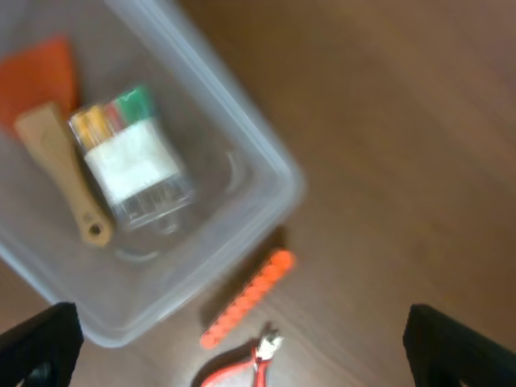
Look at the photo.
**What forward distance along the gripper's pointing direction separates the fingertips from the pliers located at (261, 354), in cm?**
Approximately 18.5 centimetres.

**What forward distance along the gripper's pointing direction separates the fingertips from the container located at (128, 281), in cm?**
Approximately 19.8 centimetres.

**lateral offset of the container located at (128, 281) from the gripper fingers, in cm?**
Roughly 10.8 centimetres left.

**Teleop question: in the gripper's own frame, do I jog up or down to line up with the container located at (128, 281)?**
Shift down.

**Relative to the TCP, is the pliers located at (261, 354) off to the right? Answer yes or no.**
Yes.

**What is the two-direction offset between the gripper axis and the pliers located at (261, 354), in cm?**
You'd move 2.2 centimetres right and 22.9 centimetres down.

